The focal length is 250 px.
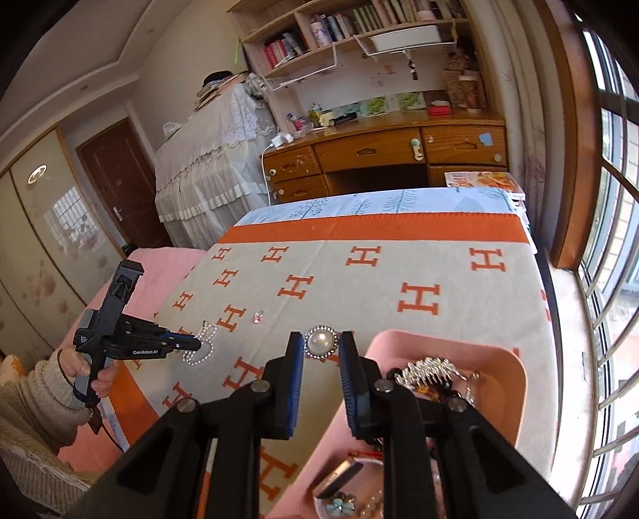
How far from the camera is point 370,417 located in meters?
0.067

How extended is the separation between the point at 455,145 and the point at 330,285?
0.791m

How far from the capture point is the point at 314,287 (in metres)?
0.334

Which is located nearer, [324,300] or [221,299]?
[324,300]

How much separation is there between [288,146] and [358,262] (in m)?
0.966

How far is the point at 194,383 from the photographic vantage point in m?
0.269

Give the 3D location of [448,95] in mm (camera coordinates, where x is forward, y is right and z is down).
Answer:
(909, 686, -962)

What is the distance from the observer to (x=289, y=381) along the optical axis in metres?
0.082

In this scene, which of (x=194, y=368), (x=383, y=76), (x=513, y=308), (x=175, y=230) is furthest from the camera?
(x=175, y=230)

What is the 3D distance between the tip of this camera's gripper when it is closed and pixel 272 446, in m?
0.141

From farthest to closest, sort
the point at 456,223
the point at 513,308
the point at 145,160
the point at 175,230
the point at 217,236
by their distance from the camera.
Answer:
the point at 145,160 → the point at 175,230 → the point at 217,236 → the point at 456,223 → the point at 513,308

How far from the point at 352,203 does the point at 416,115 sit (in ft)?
2.564

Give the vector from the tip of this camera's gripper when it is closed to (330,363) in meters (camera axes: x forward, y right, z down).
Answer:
(0.107, 0.010, 0.053)

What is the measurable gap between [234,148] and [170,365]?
1301mm

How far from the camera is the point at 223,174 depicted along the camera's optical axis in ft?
4.158

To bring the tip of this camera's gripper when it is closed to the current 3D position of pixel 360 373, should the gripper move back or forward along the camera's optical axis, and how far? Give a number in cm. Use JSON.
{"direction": "back", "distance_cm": 4.4}

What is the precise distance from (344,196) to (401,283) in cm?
31.9

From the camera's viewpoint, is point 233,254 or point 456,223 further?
point 233,254

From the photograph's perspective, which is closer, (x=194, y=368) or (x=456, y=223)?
(x=194, y=368)

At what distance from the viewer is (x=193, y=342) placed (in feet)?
0.993

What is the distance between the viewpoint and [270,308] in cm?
33.1

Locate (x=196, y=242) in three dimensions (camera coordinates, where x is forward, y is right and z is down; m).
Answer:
(1.858, -1.039, -0.271)

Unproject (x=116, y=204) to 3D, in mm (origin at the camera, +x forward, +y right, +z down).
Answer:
(2268, -2681, -931)

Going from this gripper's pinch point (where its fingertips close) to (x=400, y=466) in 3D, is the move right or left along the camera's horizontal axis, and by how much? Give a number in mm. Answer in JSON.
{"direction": "right", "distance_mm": 18}

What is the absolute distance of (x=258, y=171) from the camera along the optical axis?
51.51 inches

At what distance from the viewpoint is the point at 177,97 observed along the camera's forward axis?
5.122ft

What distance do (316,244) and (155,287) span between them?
85.1 centimetres
